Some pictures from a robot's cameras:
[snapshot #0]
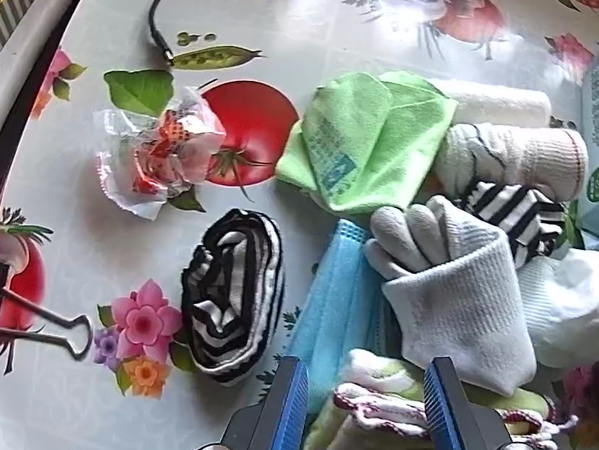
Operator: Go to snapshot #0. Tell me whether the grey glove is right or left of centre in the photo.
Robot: Right.
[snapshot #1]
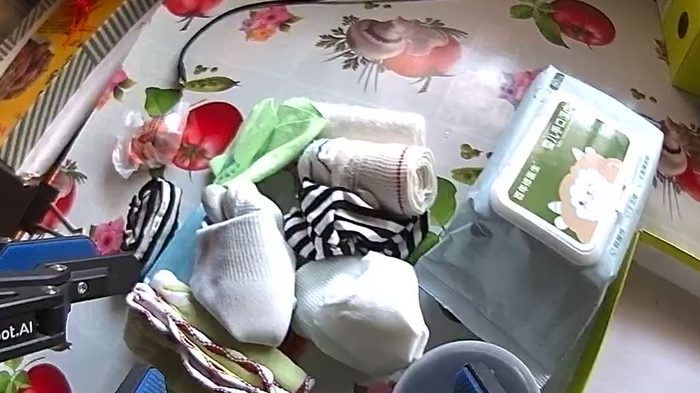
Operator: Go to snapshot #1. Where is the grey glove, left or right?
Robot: Left.
